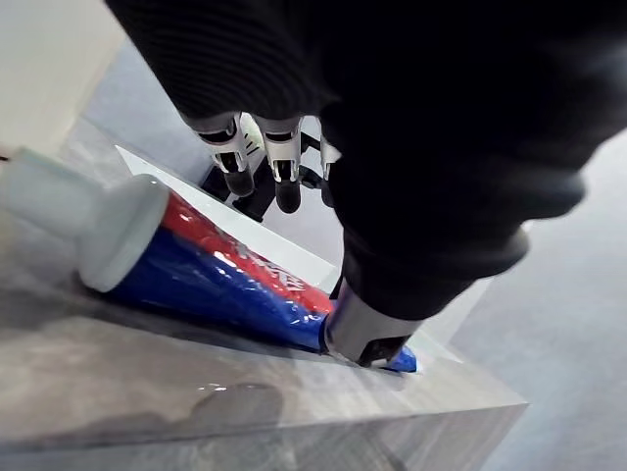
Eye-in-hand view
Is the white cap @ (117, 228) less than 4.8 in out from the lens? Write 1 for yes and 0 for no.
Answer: 1
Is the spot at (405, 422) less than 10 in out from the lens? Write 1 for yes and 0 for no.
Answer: 1
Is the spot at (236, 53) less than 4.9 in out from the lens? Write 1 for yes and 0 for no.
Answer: 1
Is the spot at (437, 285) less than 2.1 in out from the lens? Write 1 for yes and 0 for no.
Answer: 0
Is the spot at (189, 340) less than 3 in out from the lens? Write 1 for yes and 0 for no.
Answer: 0
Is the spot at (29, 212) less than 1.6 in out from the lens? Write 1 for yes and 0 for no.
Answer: 0
